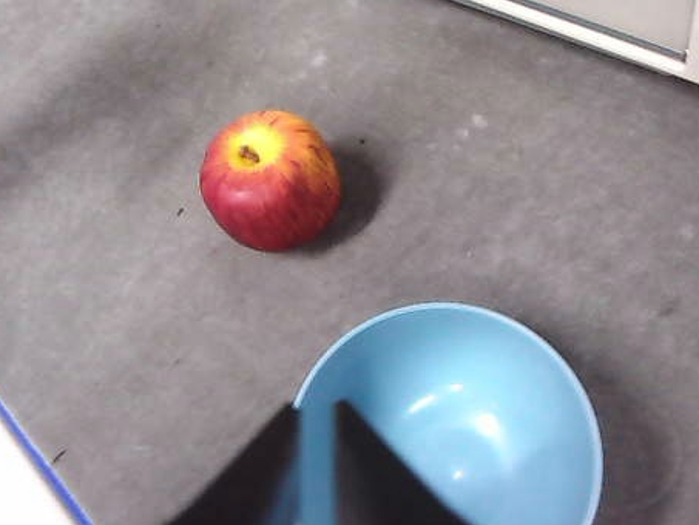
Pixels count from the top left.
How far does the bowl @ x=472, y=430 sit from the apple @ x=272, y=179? 15.4 cm
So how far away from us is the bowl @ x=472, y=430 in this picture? 32.0 cm
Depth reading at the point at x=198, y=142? 46.0 cm
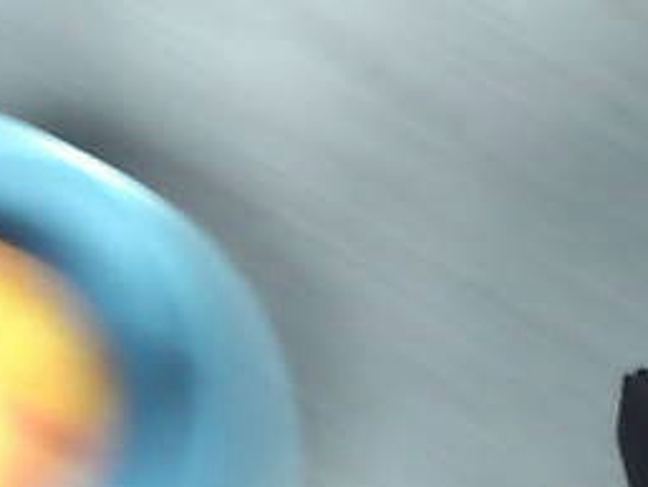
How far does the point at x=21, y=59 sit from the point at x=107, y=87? 2.1 cm
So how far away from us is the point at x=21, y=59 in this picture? 25.6 cm
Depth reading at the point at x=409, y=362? 26.0 cm
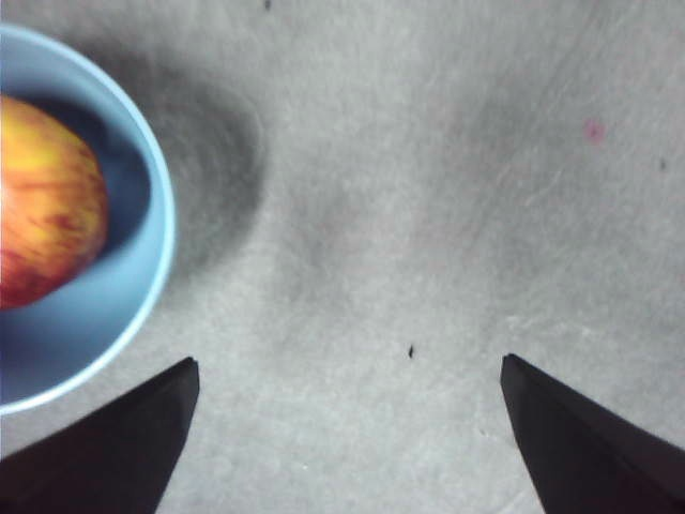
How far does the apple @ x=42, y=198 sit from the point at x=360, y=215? 11.9 cm
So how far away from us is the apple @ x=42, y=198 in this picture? 14.1 cm
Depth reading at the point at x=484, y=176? 22.1 cm
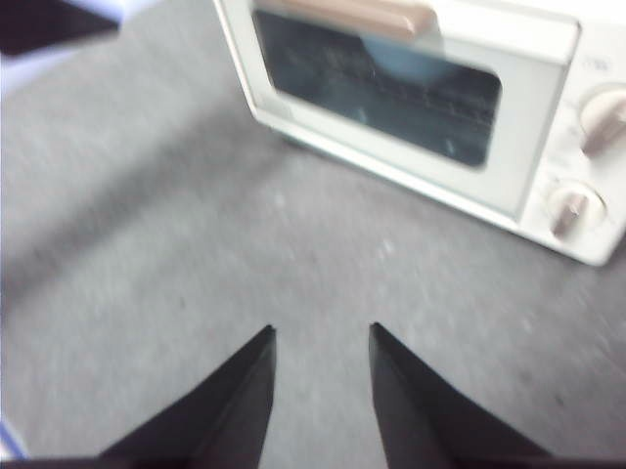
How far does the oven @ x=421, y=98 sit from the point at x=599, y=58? 12.4 cm
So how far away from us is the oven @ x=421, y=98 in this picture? 32.9 cm
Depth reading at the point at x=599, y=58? 22.7 cm
